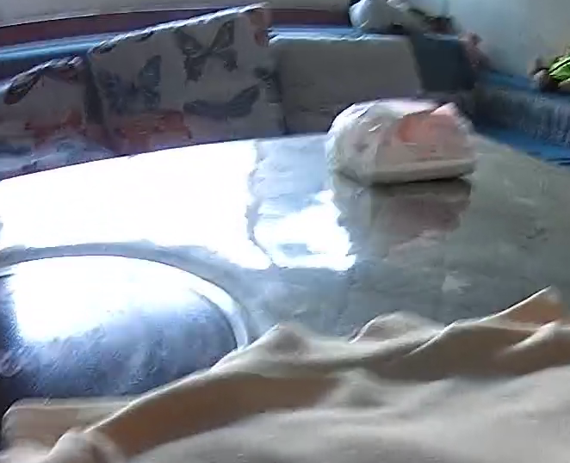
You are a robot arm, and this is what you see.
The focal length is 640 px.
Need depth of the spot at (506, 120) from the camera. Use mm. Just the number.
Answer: 2493
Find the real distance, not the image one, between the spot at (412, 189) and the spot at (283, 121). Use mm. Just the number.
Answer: 1624
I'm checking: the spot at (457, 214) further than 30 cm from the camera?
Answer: Yes.
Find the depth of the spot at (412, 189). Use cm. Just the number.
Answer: 56.5
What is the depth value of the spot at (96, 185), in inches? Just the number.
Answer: 22.4
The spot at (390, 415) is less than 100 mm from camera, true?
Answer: No.
